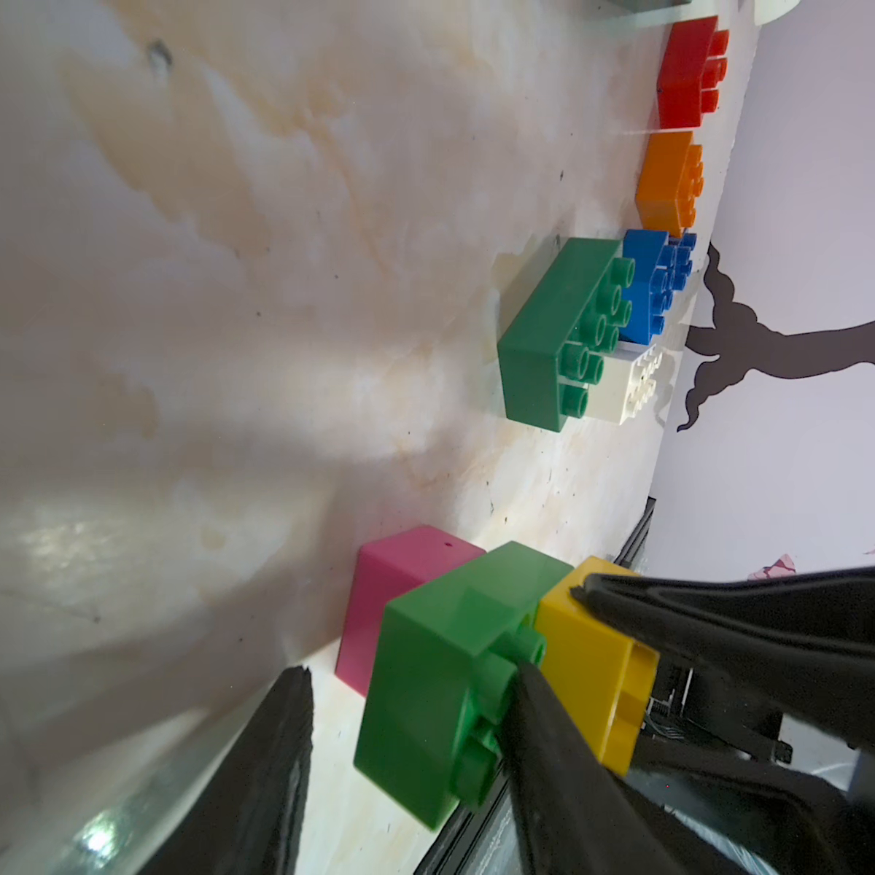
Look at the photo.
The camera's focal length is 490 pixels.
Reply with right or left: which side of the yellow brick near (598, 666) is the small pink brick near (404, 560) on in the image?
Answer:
Left
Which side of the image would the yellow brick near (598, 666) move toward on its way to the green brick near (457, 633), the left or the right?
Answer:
Left
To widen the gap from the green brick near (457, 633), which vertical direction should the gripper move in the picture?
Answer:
Down
